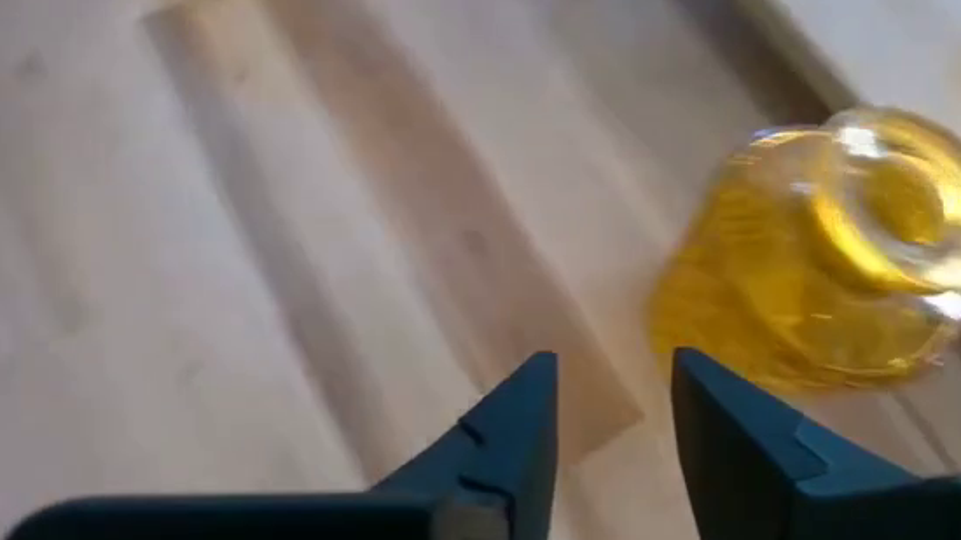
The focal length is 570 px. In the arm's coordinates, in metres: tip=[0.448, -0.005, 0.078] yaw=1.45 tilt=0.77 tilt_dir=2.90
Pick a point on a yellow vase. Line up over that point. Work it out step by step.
Yellow vase: pixel (829, 268)
Spot straight below the gripper: (562, 435)
Offset right in the picture ≈ 0.046 m
Offset up in the picture ≈ 0.024 m
Picture right, in the arm's axes = (cos(yaw), sin(yaw)) = (cos(1.45), sin(1.45)) = (0.121, 0.993)
Picture up, in the arm's axes = (-sin(yaw), cos(yaw)) = (-0.993, 0.121)
Move = offset right × picture right + offset up × picture up = 0.046 × (0.121, 0.993) + 0.024 × (-0.993, 0.121) = (-0.018, 0.049) m
New position = tip + move = (0.448, -0.005) + (-0.018, 0.049) = (0.430, 0.044) m
Distance to move = √((-0.018)² + 0.049²) = 0.052 m
Lined up already (within 0.02 m)? 0.052 ≥ 0.02, so no
